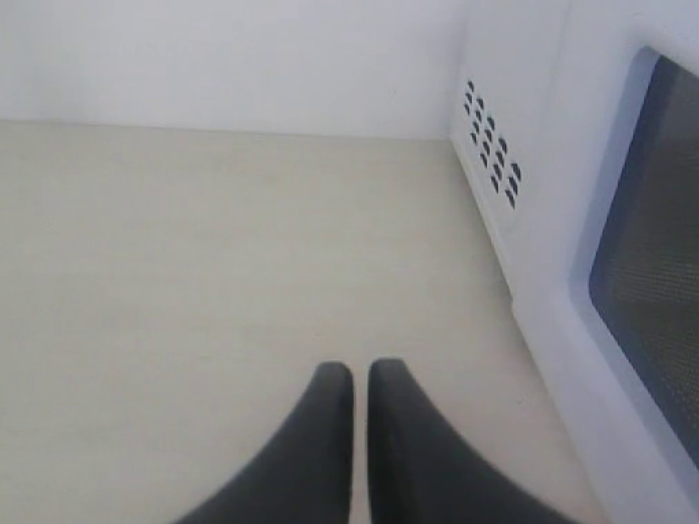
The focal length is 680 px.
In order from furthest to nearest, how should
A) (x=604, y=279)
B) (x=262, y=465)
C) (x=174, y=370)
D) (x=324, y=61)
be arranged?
(x=324, y=61) → (x=174, y=370) → (x=604, y=279) → (x=262, y=465)

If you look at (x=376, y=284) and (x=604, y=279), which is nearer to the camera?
(x=604, y=279)

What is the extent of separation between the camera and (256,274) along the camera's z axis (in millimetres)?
457

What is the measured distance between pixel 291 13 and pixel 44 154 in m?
0.243

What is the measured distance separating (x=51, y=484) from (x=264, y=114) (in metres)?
0.403

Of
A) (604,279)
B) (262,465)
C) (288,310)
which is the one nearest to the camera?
(262,465)

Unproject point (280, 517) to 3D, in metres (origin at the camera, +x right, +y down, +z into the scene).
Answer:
(-0.007, 0.025, 0.068)

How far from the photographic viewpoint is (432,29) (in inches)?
23.07

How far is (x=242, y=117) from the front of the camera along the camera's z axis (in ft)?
2.081

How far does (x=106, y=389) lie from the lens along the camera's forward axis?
1.188 feet

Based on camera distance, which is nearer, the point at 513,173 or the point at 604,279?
the point at 604,279

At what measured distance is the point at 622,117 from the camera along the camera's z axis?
1.001ft

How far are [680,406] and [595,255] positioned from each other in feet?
0.319

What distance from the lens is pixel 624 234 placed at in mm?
308

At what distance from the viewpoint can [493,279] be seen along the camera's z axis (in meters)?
0.463

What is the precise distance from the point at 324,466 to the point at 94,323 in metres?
0.358

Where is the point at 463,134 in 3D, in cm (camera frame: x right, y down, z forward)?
(9.4, -10.6, 55.9)

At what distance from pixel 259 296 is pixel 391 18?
287 millimetres

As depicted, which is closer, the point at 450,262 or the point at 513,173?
the point at 513,173

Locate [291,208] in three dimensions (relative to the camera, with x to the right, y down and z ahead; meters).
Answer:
(-0.046, -0.043, 0.537)

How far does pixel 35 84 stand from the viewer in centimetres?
61.4

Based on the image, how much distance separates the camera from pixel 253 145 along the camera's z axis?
0.632 metres

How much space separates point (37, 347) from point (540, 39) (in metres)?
0.337
